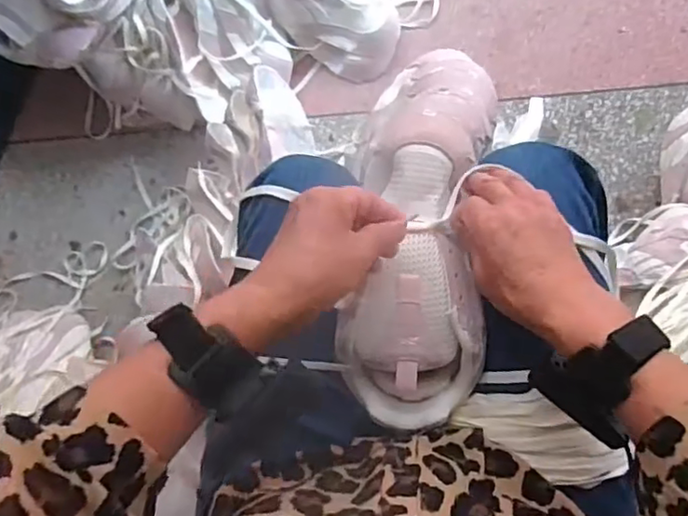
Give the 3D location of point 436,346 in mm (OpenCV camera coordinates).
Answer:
(71, 66, 450)

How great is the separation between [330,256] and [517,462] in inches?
8.38

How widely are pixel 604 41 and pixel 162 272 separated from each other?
2.534ft

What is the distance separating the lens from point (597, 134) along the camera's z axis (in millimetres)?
920

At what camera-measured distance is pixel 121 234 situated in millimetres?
1048

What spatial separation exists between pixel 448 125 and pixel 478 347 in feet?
0.575

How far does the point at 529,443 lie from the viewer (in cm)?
43.8

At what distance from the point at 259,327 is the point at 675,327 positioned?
0.457m

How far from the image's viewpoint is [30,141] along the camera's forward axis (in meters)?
1.121

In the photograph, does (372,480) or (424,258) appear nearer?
(372,480)

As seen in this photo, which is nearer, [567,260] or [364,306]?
[567,260]

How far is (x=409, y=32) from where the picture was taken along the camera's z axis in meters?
0.972

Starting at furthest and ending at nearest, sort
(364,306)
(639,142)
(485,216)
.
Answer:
1. (639,142)
2. (364,306)
3. (485,216)

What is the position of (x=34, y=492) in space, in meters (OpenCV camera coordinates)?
(-0.141, 0.108, 0.304)

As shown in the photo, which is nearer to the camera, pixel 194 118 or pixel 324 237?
pixel 324 237

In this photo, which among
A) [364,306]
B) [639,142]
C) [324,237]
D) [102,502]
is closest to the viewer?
[102,502]

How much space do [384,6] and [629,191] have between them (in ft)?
1.608

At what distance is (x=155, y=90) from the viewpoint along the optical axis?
37.13 inches

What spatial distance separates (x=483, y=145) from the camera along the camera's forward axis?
1.658 feet

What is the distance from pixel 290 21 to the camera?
0.934 metres

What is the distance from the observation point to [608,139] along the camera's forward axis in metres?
0.917

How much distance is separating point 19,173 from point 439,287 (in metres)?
0.916

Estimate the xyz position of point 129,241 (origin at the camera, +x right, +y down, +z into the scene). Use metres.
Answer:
(-0.345, -0.029, 1.046)
